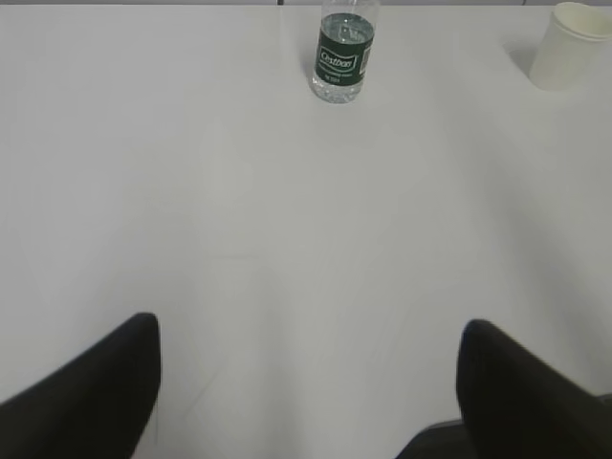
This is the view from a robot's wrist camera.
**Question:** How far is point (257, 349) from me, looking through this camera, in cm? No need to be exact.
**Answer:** Approx. 35cm.

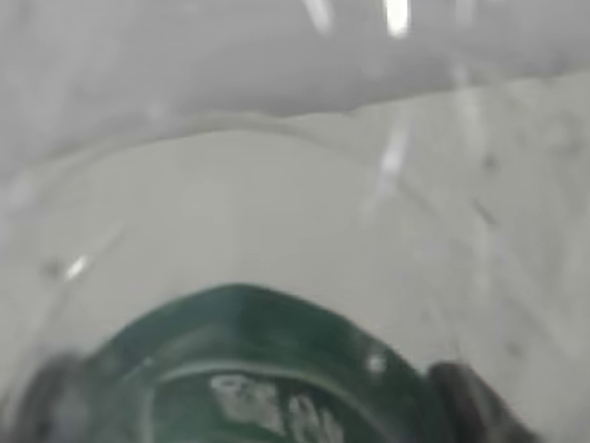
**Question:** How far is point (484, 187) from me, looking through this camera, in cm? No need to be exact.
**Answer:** Approx. 31cm.

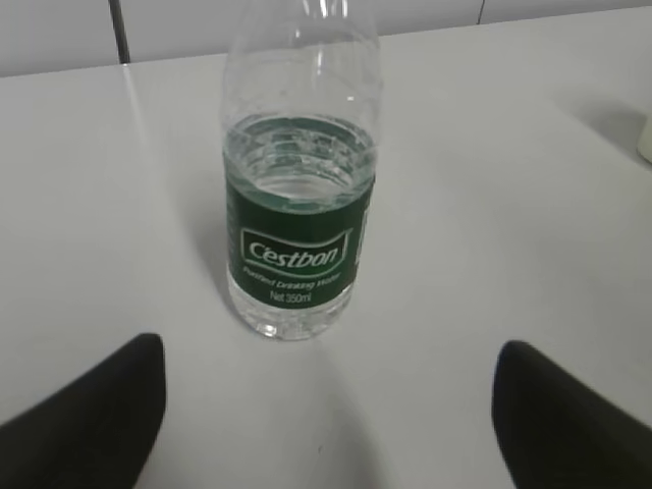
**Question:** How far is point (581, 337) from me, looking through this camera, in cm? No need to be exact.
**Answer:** Approx. 24cm.

